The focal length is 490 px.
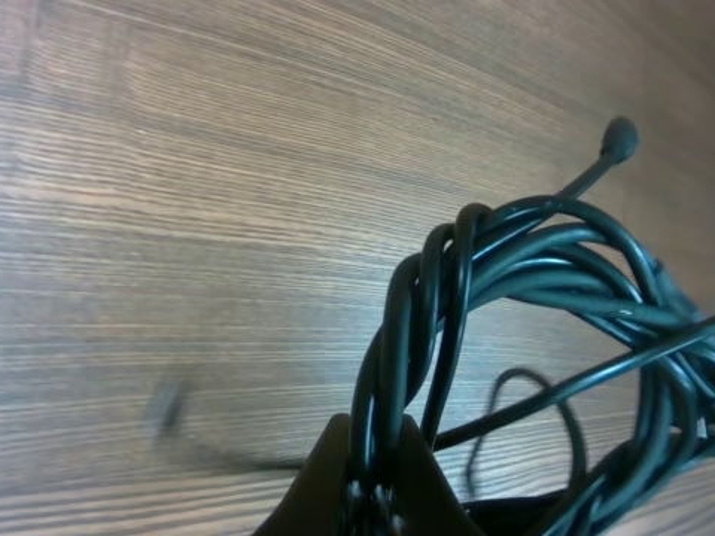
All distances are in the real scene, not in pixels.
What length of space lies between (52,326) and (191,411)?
76 millimetres

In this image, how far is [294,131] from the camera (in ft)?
0.93

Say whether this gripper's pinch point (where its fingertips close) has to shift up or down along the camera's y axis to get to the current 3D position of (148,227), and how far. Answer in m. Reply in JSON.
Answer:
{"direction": "up", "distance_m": 0.054}

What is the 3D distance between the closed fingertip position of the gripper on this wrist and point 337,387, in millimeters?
202

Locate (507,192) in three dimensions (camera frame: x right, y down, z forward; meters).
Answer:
(0.118, -0.059, 0.376)

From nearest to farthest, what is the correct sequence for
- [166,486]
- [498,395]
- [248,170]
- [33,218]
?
[33,218] → [166,486] → [248,170] → [498,395]

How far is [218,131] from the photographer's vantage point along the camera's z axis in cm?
26.1

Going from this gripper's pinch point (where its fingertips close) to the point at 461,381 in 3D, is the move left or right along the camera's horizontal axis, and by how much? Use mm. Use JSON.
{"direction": "right", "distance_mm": 72}

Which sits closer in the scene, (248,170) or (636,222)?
(248,170)

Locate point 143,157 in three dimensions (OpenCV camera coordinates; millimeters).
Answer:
(-106, -55, 242)

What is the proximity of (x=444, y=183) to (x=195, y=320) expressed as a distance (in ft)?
0.63

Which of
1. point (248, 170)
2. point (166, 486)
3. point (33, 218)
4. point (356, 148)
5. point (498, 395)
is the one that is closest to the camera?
point (33, 218)

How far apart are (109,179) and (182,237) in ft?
0.14

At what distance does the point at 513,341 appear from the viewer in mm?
374

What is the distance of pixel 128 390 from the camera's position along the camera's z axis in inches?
9.25

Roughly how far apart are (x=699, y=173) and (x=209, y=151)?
1.838 feet

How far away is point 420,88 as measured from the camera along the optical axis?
13.19 inches

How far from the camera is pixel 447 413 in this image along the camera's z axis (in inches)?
13.26

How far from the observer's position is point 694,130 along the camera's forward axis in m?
0.55

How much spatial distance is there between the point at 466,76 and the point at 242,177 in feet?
0.64

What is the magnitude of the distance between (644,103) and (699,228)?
6.61 inches

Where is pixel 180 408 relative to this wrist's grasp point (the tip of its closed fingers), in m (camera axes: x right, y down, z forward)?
(-0.091, 0.037, 0.151)

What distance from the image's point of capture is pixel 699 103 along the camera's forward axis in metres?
0.56

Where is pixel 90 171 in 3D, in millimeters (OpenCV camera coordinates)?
(-126, -45, 230)

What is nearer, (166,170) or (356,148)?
(166,170)

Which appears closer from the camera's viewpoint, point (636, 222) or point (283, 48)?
point (283, 48)

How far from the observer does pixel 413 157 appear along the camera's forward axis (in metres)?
0.33
